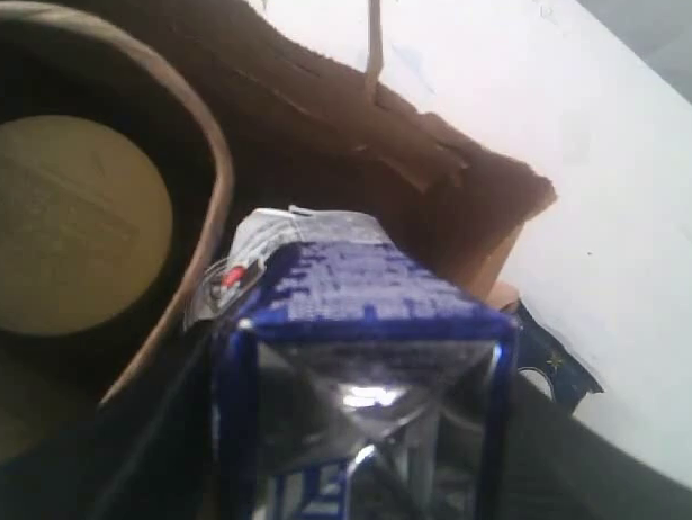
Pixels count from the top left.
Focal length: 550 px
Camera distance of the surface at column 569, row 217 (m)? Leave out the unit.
0.464
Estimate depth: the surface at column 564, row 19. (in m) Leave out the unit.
0.497
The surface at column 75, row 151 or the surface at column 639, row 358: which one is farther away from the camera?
surface at column 639, row 358
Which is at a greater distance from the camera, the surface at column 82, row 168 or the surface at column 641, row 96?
surface at column 641, row 96
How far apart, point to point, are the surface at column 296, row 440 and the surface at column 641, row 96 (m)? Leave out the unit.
0.527
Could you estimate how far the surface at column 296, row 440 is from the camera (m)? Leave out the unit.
0.087
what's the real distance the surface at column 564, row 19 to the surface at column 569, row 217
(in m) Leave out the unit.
0.186
